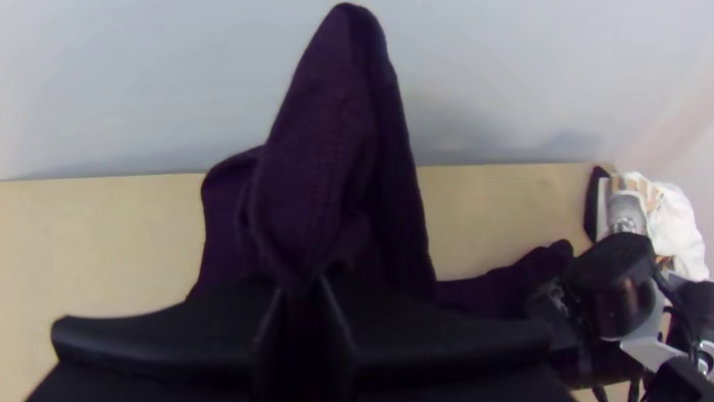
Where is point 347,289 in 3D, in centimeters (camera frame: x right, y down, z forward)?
(-0.2, 2.0, 7.6)

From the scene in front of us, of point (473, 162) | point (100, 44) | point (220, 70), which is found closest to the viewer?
point (100, 44)

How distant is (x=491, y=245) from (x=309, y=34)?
34.4 cm

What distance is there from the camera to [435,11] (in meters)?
0.309

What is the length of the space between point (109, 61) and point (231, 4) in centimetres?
13.1

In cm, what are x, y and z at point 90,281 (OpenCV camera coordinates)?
(-28.5, 9.5, 28.9)

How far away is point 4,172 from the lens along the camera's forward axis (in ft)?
0.941

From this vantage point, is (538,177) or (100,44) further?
(538,177)

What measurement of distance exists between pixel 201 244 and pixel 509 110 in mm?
472

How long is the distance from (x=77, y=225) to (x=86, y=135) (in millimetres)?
110

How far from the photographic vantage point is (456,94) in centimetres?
43.1

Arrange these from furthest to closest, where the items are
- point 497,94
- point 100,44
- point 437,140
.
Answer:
1. point 437,140
2. point 497,94
3. point 100,44

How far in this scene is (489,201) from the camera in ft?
1.577

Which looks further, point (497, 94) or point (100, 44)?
point (497, 94)

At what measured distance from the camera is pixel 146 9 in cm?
21.7

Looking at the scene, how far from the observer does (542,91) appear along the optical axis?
471 millimetres

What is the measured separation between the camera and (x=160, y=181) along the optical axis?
37.0 centimetres

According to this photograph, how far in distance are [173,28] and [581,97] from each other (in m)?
0.634

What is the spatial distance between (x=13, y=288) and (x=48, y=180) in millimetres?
157

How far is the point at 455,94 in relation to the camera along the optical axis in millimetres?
431

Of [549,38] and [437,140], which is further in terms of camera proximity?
[437,140]

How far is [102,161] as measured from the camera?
13.65 inches

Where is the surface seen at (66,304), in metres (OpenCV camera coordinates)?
(-0.308, 0.121, 0.267)
